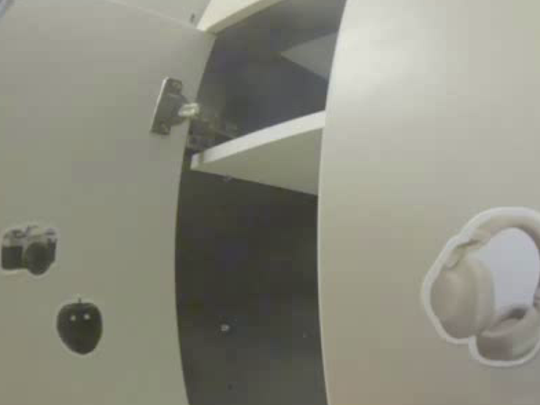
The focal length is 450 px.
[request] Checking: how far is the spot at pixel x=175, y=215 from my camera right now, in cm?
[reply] Around 38.8 cm
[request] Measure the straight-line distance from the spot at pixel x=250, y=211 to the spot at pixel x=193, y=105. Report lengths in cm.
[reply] Around 13.8 cm
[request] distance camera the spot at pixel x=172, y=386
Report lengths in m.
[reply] Around 0.343 m
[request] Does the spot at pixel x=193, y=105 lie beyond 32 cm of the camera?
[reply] Yes
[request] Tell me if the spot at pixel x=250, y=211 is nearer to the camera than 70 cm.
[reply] Yes
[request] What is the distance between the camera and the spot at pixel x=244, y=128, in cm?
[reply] Around 46.3 cm
